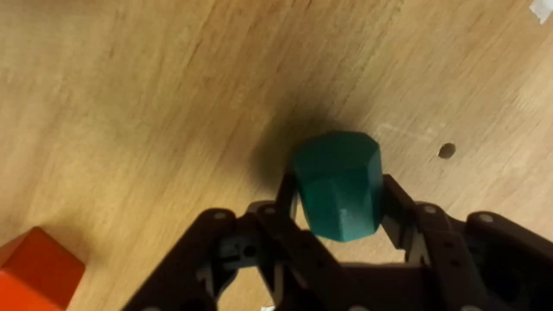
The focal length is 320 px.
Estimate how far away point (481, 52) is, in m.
0.154
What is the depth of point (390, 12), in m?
0.139
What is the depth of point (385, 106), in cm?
15.7
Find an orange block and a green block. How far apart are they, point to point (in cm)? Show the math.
Orange block: at (43, 268), depth: about 14.1 cm
Green block: at (341, 185), depth: about 13.3 cm
Gap in the image plane: about 13.6 cm
Depth gap = 14.1 - 13.3 = 0.8 cm
Distance = sqrt(gap in the image plane^2 + depth gap^2) = sqrt(13.6^2 + 0.8^2) = 13.6 cm
